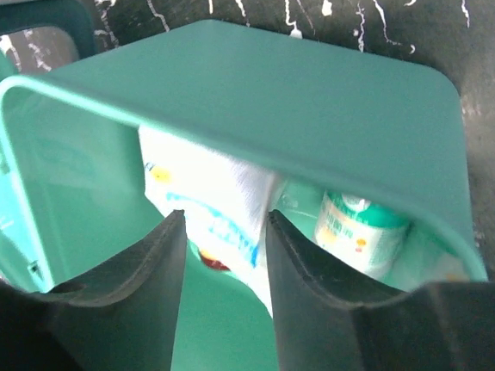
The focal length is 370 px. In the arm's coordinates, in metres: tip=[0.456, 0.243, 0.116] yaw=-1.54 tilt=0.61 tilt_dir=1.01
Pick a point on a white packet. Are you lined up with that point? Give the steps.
White packet: at (202, 182)
Going straight down, the gripper lands at: (256, 181)
Error right in the picture: about -0.026 m
Error up in the picture: about -0.007 m
Picture right, in the arm's axes = (cos(yaw), sin(yaw)) = (cos(-1.54), sin(-1.54)) = (0.031, -1.000)
Picture up, in the arm's axes = (-sin(yaw), cos(yaw)) = (1.000, 0.031)
Move = error right * picture right + error up * picture up = -0.026 * (0.031, -1.000) + (-0.007) * (1.000, 0.031) = (-0.008, 0.026) m
Target = tip + move = (0.456, 0.243) + (-0.008, 0.026) = (0.448, 0.269) m
Length of the move = sqrt((-0.008)^2 + 0.026^2) = 0.027 m
Lined up (within 0.02 m)? 0.027 >= 0.02, so no
